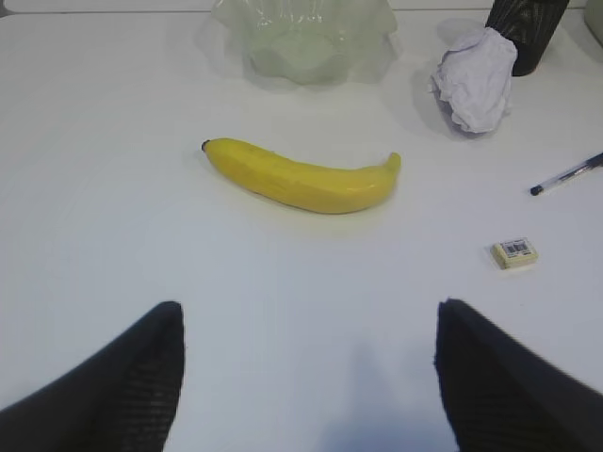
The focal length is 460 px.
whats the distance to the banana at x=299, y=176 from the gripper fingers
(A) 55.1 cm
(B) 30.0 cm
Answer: B
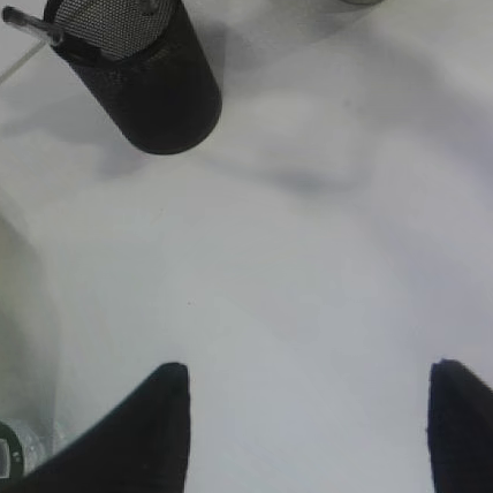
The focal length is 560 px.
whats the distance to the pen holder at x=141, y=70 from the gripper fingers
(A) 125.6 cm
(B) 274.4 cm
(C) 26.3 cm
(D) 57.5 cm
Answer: C
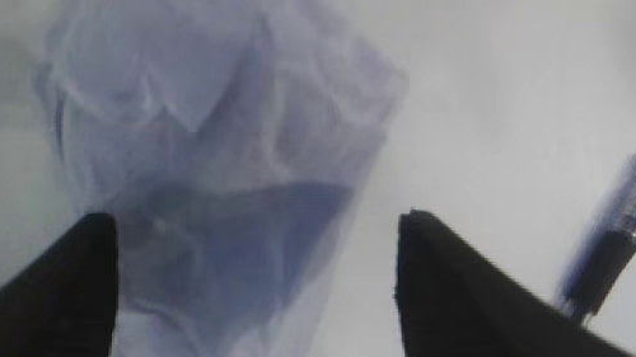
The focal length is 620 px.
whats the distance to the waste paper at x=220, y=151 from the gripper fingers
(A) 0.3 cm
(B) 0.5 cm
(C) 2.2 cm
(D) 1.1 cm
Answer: C
